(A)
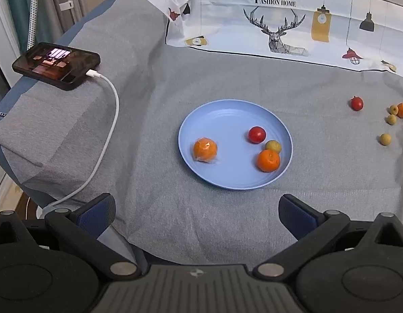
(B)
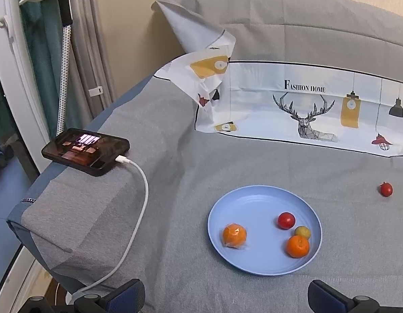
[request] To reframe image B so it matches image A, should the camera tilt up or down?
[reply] down
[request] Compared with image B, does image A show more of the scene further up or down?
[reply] down
